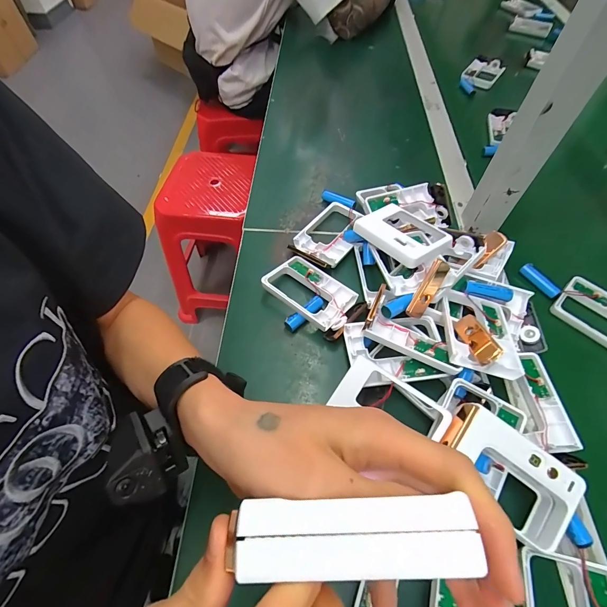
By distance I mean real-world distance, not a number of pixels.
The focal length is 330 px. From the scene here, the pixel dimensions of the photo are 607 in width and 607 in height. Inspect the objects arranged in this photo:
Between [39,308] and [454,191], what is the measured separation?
0.525 meters

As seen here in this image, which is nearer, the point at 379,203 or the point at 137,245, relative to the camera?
the point at 137,245

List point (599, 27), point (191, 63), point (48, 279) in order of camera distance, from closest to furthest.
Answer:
1. point (48, 279)
2. point (599, 27)
3. point (191, 63)

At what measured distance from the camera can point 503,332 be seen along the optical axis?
1.101 feet

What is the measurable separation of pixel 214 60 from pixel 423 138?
723 millimetres

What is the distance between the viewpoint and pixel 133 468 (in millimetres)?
193

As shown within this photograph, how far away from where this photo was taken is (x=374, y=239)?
0.375m

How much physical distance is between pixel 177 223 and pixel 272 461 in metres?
0.826

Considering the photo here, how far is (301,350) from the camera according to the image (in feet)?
1.181

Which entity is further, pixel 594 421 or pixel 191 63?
pixel 191 63

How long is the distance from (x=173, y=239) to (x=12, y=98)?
71.1cm

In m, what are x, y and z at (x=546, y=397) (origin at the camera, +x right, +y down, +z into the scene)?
(0.236, 0.092, 0.324)

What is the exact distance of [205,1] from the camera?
2.811 ft

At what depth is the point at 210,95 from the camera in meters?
1.096

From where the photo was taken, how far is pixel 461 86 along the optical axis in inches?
26.60

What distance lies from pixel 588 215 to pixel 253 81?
0.911 meters

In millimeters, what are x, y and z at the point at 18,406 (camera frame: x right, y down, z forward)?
(-162, 58, 190)

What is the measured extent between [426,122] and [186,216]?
58.0 cm

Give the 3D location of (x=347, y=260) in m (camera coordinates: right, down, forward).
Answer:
(0.056, -0.054, 0.422)

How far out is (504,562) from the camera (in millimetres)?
128

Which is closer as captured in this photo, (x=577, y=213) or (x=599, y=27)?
(x=599, y=27)

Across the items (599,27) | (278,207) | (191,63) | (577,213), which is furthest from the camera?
(191,63)

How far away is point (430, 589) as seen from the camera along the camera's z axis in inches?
9.20
